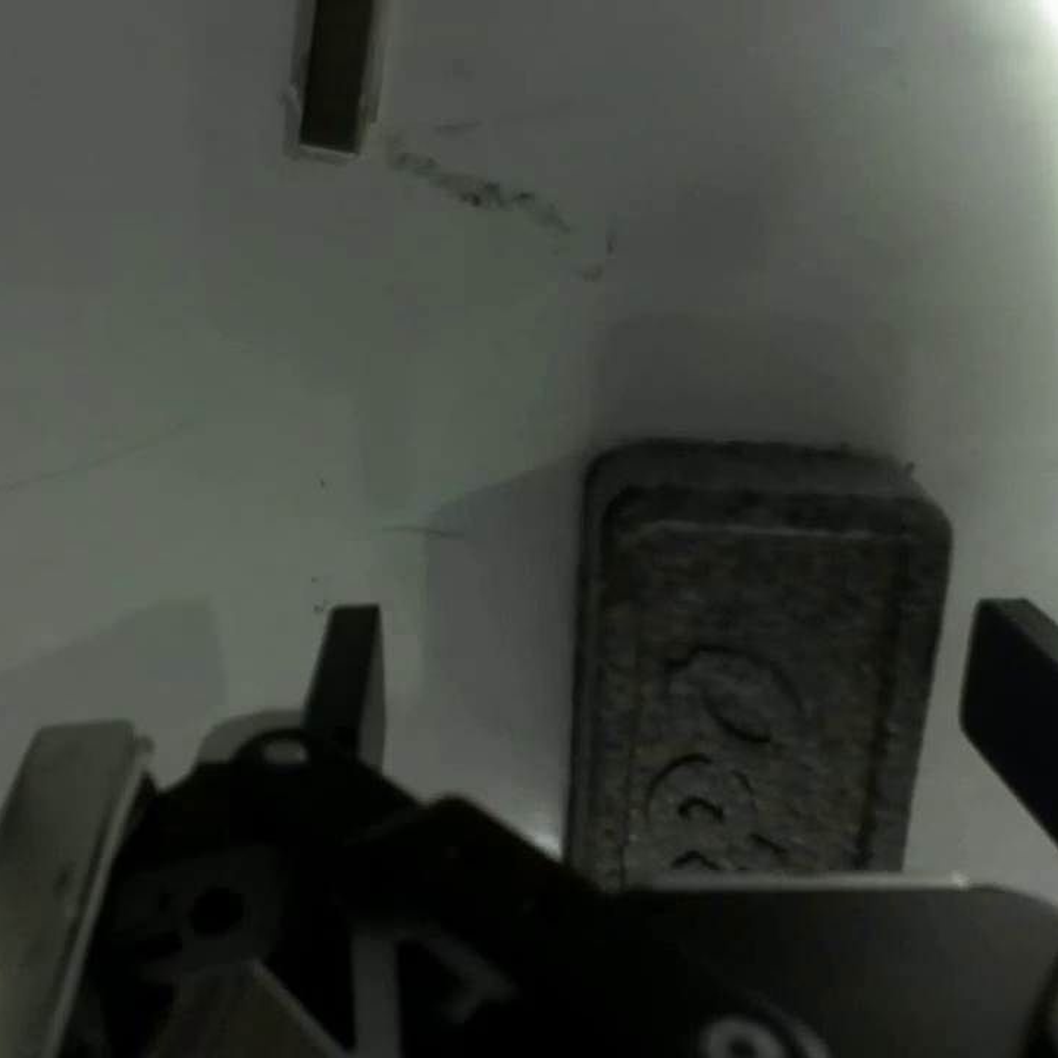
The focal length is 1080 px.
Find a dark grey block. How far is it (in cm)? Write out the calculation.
Position in the image: (760, 660)
Edges: (574, 660), (930, 678)
Span in pixels = √((930 − 574)² + (678 − 660)²) = 356 px
True span ≈ 5.5 cm
Depth = focal length × true span ÷ span in pixels = 1080 × 5.5 ÷ 356 = 16.7 cm
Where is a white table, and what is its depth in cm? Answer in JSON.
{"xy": [137, 324], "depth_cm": 18.2}
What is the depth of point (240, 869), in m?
0.113
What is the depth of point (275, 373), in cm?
18.2
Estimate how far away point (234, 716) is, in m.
0.198
